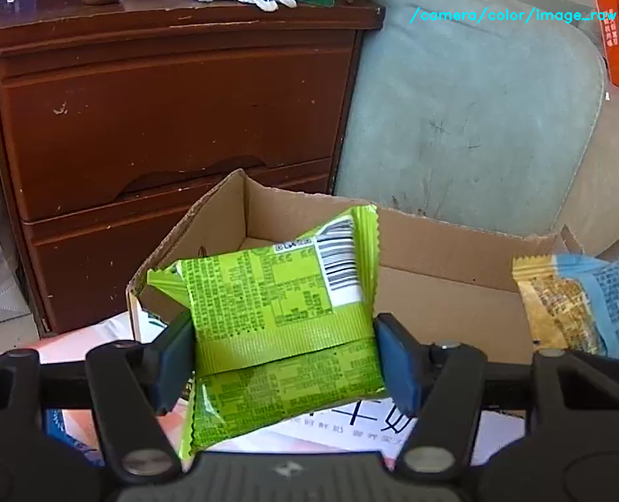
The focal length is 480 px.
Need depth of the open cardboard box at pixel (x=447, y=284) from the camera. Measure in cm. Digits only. 40.9
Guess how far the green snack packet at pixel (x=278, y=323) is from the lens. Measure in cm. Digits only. 13.7
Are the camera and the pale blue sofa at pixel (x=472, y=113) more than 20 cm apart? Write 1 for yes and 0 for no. 1
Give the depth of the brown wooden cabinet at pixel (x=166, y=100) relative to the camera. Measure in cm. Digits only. 47.3
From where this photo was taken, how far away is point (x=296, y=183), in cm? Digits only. 66.6
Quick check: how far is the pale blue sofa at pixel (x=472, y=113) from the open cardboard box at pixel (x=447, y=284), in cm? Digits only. 20.2
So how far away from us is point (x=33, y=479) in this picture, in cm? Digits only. 5.2
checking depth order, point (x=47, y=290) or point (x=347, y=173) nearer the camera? point (x=47, y=290)
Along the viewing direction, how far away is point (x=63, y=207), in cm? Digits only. 47.6
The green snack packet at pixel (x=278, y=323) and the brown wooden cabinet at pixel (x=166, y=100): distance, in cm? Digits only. 40.6
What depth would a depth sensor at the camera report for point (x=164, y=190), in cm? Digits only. 54.4
